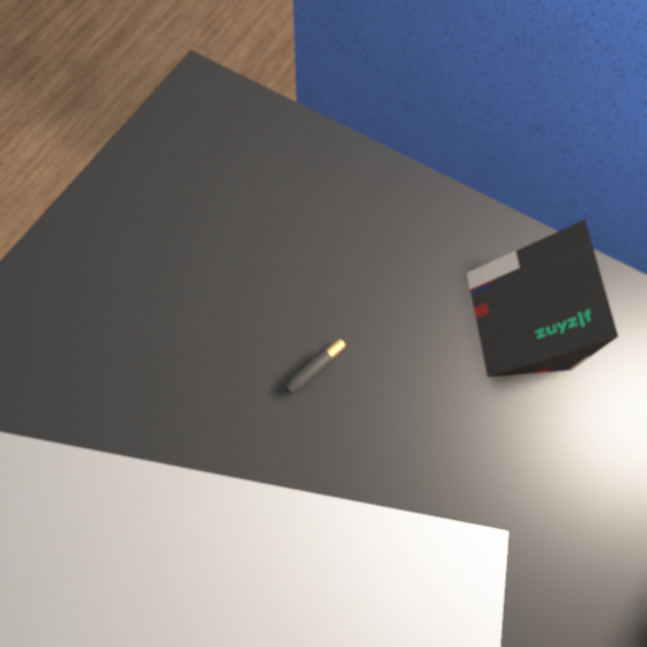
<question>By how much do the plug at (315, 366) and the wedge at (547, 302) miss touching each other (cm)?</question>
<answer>7.5</answer>
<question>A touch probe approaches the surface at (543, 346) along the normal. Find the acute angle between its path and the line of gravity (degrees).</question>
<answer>49</answer>
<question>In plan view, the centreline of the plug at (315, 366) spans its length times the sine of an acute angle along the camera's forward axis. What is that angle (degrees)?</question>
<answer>43</answer>
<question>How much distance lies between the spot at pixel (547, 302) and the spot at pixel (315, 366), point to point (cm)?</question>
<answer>12.3</answer>
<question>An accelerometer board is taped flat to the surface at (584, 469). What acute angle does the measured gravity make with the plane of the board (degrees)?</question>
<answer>90</answer>
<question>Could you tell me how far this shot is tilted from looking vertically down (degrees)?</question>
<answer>21</answer>
